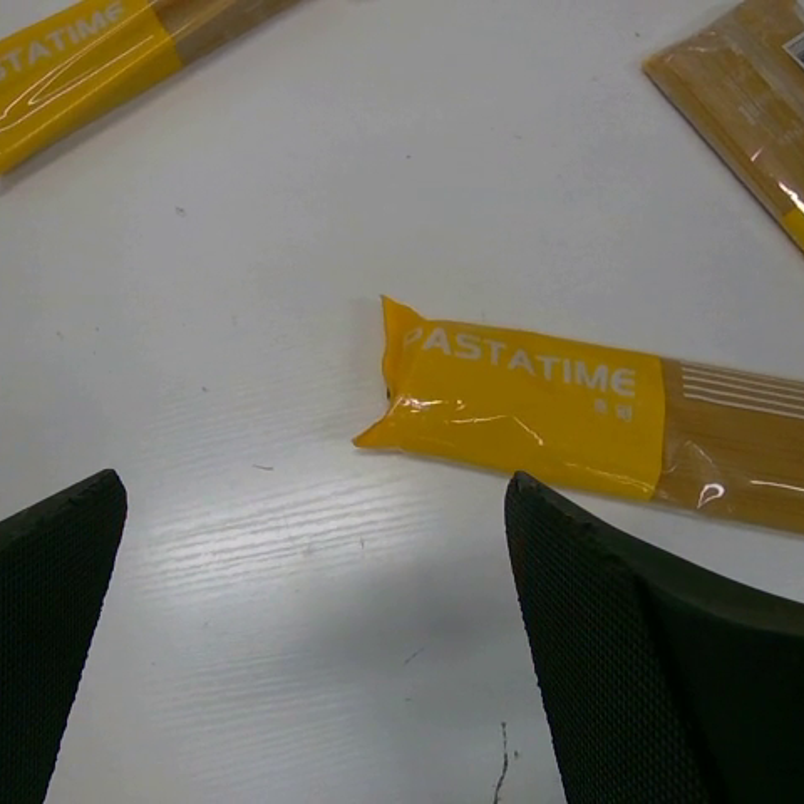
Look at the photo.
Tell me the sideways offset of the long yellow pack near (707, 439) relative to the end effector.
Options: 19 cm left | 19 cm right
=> 19 cm right
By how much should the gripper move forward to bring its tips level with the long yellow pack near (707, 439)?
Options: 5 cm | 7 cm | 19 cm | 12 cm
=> 12 cm
